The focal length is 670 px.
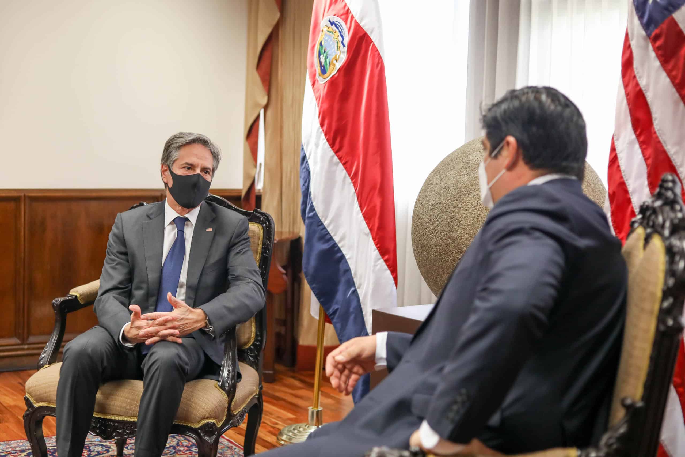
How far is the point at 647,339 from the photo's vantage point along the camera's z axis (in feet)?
3.66

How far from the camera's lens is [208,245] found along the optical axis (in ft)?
8.39

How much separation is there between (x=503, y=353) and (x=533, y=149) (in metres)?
0.41

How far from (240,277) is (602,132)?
181cm

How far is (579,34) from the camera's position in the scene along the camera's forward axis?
321cm

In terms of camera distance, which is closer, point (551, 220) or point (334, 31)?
point (551, 220)

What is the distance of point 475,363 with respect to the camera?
1049 millimetres

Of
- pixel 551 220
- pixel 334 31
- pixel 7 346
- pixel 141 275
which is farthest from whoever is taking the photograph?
pixel 7 346

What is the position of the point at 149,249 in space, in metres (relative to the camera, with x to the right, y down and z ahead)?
(-0.73, 0.08, 2.54)

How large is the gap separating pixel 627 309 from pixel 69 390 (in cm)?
174

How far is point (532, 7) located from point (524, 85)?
39cm

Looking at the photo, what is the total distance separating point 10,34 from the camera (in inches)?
167

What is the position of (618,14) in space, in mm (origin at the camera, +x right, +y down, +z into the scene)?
(1252, -968, 3029)

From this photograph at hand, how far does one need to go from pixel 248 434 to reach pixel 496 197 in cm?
160

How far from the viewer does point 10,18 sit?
4238 mm

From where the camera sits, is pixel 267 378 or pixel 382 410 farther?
pixel 267 378

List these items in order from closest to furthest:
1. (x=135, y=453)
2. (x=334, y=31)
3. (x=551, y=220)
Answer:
(x=551, y=220), (x=135, y=453), (x=334, y=31)

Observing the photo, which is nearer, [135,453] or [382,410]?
[382,410]

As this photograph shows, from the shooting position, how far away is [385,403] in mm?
1310

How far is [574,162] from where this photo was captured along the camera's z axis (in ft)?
4.11

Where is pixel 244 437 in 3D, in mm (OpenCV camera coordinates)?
(-483, 1025, 3281)

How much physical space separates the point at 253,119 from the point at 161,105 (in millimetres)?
671

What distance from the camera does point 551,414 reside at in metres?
1.14
